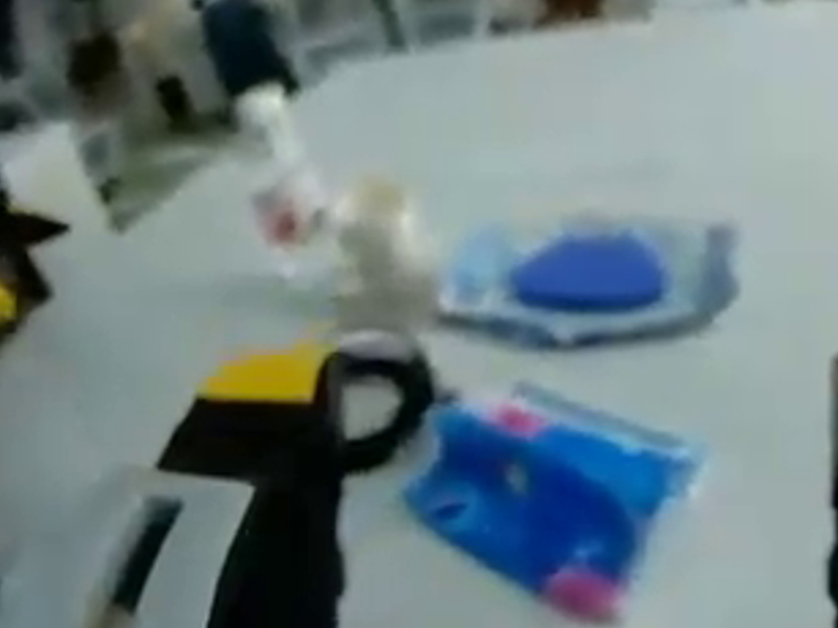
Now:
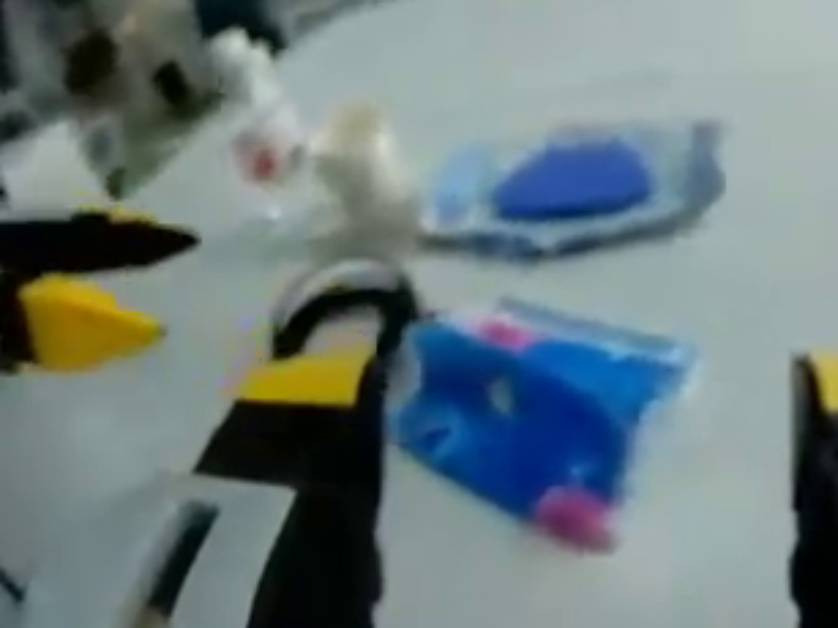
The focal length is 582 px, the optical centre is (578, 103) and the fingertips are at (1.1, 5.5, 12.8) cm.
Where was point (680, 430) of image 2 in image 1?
[690, 524]
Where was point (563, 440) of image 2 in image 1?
[575, 523]
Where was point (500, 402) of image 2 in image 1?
[515, 481]
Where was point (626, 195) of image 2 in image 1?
[641, 293]
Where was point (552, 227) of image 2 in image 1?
[568, 318]
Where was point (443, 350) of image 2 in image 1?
[460, 432]
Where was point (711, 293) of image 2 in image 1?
[722, 394]
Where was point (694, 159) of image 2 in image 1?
[709, 264]
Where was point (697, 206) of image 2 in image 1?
[710, 311]
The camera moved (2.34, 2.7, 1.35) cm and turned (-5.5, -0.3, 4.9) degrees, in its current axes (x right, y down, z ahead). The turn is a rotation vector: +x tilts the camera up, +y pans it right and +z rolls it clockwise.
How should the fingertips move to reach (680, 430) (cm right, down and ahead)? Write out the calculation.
In image 1: (690, 524)
Lens distortion: too large to triangulate
Depth by eye ≈ 22.7 cm
Right of the camera ≈ 4.6 cm
Down from the camera ≈ 14.6 cm
Offset = (right, down, depth) - fingertips = (4.6, 14.6, 22.7) - (1.1, 5.5, 12.8) = (3.5, 9.1, 9.9) cm
Is that point where the fingertips would close? no
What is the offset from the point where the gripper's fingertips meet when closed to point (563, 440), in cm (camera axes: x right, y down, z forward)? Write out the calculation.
In image 1: (575, 523)
Lens distortion: too large to triangulate
Depth by eye ≈ 22.3 cm
Right of the camera ≈ -0.6 cm
Down from the camera ≈ 14.7 cm
Offset = (right, down, depth) - fingertips = (-0.6, 14.7, 22.3) - (1.1, 5.5, 12.8) = (-1.7, 9.2, 9.5) cm
Is that point where the fingertips would close? no
